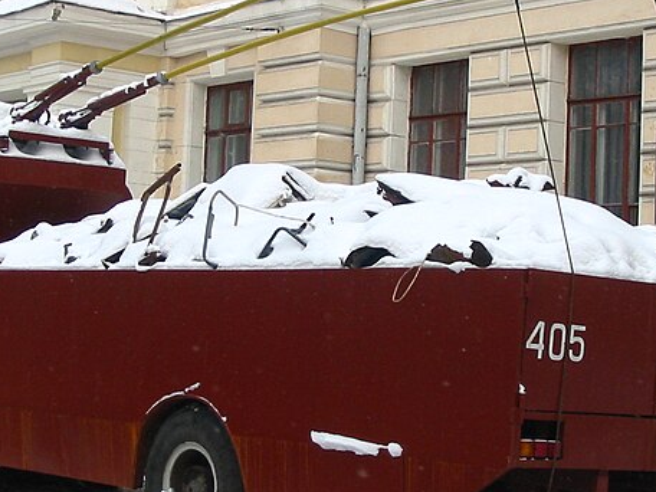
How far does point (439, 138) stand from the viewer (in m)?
19.0

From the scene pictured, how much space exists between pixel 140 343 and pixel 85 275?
74cm

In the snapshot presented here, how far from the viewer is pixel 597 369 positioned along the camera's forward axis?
7019 millimetres

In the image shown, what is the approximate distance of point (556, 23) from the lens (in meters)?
17.2

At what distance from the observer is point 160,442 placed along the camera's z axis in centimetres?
848

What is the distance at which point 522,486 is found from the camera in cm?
696

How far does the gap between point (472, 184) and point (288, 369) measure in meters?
1.48

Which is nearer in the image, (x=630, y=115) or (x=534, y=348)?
(x=534, y=348)

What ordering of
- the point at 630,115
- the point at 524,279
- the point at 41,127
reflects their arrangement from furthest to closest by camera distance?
the point at 630,115, the point at 41,127, the point at 524,279

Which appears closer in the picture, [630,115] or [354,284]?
[354,284]

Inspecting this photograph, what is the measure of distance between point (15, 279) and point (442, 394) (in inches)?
154

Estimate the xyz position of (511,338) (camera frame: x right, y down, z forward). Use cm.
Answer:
(85, 43, 664)

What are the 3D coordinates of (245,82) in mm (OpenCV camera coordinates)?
(-1240, -2446, 21452)

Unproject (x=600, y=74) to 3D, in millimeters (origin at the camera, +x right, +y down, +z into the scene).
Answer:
(3271, -2063, 17240)

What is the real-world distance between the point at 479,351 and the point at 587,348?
585mm

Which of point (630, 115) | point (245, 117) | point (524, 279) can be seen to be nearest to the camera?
point (524, 279)

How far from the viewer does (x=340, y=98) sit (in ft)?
64.2

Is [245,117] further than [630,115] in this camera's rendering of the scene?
Yes

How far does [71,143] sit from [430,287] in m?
5.69

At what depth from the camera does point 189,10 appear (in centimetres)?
2169

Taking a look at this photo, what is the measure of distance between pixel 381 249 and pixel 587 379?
1.21 m

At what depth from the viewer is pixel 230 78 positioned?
70.4 feet

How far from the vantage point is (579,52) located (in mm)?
17459
